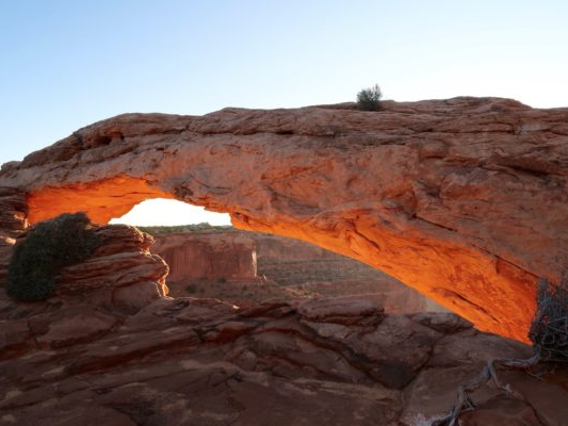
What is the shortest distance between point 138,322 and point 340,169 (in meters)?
6.34

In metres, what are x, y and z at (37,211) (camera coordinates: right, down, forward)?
(-10.65, -0.07, 17.55)

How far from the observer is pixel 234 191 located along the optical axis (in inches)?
486

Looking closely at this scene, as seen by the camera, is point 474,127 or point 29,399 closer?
point 29,399

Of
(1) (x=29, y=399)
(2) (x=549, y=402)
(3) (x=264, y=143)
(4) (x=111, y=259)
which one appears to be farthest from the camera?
(3) (x=264, y=143)

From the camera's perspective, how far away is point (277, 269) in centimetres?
4309

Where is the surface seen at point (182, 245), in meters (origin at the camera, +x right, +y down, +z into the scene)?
(-8.30, 2.66, 33.59)

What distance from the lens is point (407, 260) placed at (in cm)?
1111

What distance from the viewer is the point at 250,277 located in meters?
35.2

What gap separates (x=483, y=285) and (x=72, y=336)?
9.22 metres

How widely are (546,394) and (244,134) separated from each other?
999 centimetres

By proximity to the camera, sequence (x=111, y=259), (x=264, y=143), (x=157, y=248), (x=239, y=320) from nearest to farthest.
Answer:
(x=239, y=320)
(x=111, y=259)
(x=264, y=143)
(x=157, y=248)

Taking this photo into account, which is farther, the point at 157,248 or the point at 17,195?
the point at 157,248

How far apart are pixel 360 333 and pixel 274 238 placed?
3932 cm

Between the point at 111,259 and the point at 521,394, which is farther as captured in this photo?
the point at 111,259

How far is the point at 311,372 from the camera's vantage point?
657cm

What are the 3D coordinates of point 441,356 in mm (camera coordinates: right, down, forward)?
(2406, 2190, 6402)

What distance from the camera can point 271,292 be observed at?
111 feet

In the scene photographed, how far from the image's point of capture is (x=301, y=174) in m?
11.7

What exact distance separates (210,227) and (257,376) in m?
44.1

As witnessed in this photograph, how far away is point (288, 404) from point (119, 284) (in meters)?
5.84

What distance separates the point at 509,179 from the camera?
380 inches

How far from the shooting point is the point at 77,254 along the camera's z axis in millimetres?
10296
